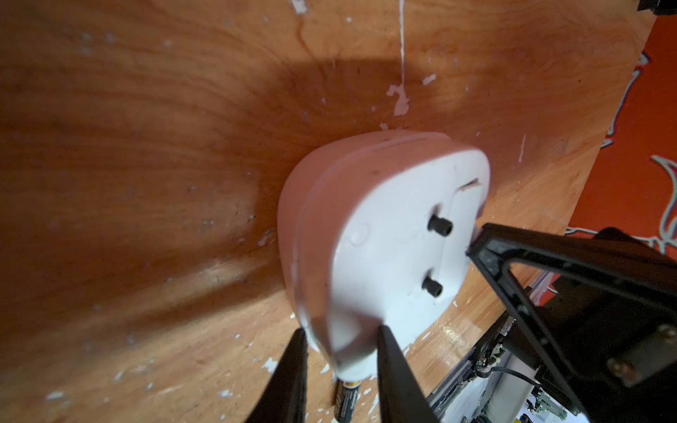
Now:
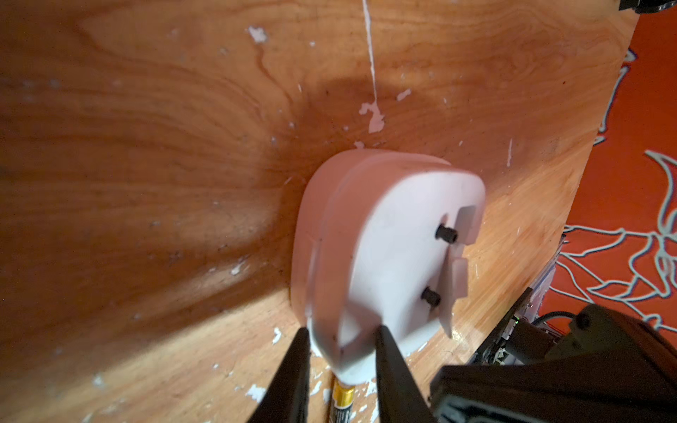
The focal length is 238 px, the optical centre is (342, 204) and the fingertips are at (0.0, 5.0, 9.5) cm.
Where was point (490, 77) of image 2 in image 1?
[510, 68]
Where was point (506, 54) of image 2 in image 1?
[528, 46]
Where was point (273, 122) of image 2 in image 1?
[306, 96]
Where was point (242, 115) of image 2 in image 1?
[278, 86]
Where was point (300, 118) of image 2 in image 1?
[332, 95]
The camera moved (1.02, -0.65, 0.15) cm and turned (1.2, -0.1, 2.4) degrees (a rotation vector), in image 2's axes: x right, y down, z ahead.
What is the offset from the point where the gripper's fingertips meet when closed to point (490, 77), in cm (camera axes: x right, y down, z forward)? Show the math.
Same point in image 1: (510, 68)
Lens distortion: small, but non-square pixels can throw off triangulation
Estimated depth: about 15.5 cm
Right of the camera: about 9.6 cm
Down from the camera: about -7.8 cm
Offset = (right, down, depth) - fingertips = (9.6, -7.8, 15.5) - (0.0, 5.0, 9.5) = (9.6, -12.8, 6.0) cm
Would closing now pinch that exact spot? no
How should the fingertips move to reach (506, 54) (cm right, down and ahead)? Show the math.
Same point in image 1: (528, 46)
Lens distortion: small
Without the rotation = (528, 46) rotated by (-1.2, 0.1, -2.4) degrees = (519, 45)
Disparity in x = 519 - 506 = 13 px
Pixels from centre = 519 - 342 = 177 px
Depth = (focal length * move right - pixels from centre * move ahead) / disparity = (238 * 1.02 - 177 * 0.15) / 13 = (242.76 - 26.55) / 13 = 216.21 / 13 = 16.6 cm
Right of the camera: about 11.5 cm
Down from the camera: about -9.9 cm
Offset = (right, down, depth) - fingertips = (11.5, -9.9, 16.6) - (0.0, 5.0, 9.5) = (11.5, -14.9, 7.1) cm
Would closing now pinch that exact spot? no
